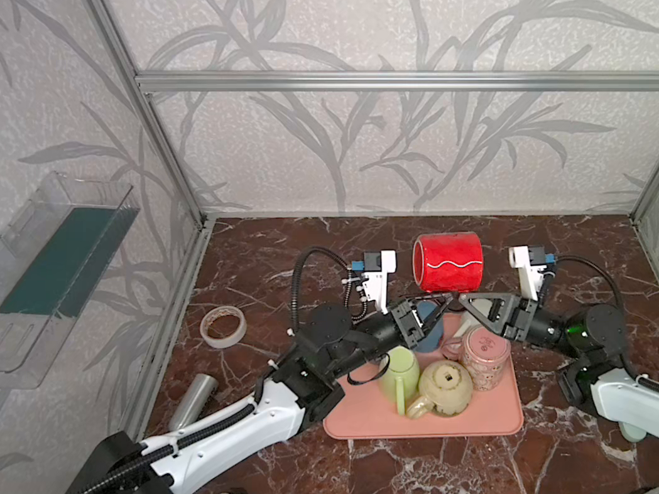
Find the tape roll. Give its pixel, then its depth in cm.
(232, 339), 98.7 cm
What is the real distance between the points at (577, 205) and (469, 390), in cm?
67.8
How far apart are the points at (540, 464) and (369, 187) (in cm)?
75.7
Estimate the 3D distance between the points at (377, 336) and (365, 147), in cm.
62.0
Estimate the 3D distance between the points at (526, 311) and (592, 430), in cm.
39.1
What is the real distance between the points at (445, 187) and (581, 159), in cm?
34.7
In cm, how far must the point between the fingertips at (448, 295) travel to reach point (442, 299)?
1.5
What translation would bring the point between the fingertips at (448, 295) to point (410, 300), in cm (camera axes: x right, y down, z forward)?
-5.8, 0.4, -3.6
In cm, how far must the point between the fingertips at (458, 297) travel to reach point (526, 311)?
10.2
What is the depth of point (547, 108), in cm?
105.3
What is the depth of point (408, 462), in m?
0.84
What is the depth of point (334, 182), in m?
1.21
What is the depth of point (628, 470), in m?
0.83
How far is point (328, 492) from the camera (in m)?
0.81
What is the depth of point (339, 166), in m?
1.17
